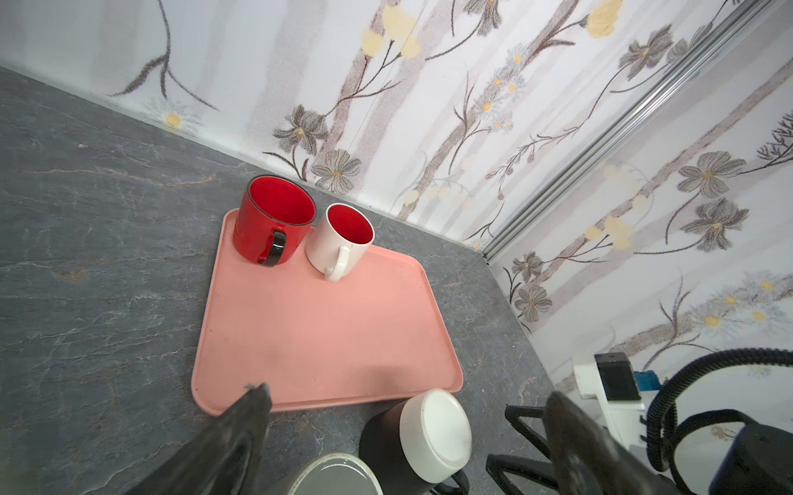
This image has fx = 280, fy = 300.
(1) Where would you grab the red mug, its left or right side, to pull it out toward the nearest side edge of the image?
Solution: left
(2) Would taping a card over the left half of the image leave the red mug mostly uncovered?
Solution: no
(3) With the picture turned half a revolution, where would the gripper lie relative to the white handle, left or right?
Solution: left
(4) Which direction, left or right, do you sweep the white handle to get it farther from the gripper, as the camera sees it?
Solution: left
